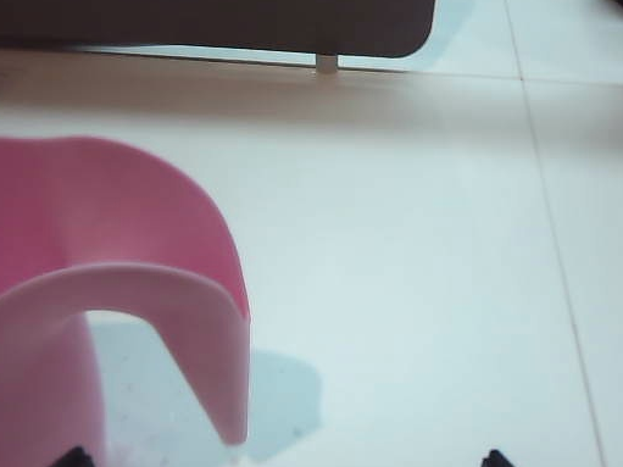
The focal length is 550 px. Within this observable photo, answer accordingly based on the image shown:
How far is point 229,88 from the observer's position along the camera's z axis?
0.577m

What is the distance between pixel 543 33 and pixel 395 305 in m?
0.434

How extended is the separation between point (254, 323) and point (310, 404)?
0.072m

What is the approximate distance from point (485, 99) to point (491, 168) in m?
0.107

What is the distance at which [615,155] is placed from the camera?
494mm

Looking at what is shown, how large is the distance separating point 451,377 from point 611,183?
0.813ft

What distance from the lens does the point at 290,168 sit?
0.491 m

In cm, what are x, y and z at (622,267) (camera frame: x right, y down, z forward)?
(23.4, 2.6, 40.6)

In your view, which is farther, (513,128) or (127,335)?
(513,128)

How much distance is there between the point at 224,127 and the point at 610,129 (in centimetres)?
36.6

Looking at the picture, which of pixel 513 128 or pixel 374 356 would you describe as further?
pixel 513 128

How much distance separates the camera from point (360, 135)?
0.520 metres

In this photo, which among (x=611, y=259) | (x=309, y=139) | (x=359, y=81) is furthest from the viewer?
(x=359, y=81)

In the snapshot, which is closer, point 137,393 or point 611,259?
point 137,393

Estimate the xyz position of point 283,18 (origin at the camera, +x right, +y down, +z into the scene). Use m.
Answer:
(-0.027, -0.209, 0.553)

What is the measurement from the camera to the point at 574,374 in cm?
34.7

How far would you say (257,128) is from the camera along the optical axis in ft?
1.740

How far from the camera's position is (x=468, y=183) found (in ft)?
1.554

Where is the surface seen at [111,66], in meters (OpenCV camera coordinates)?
(-0.210, -0.175, 0.606)

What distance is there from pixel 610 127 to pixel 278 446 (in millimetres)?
429

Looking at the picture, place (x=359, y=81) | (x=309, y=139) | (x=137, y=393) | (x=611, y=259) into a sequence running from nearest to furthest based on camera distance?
(x=137, y=393)
(x=611, y=259)
(x=309, y=139)
(x=359, y=81)

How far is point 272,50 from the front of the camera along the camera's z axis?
58.5 cm

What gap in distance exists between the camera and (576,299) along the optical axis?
1.273 ft
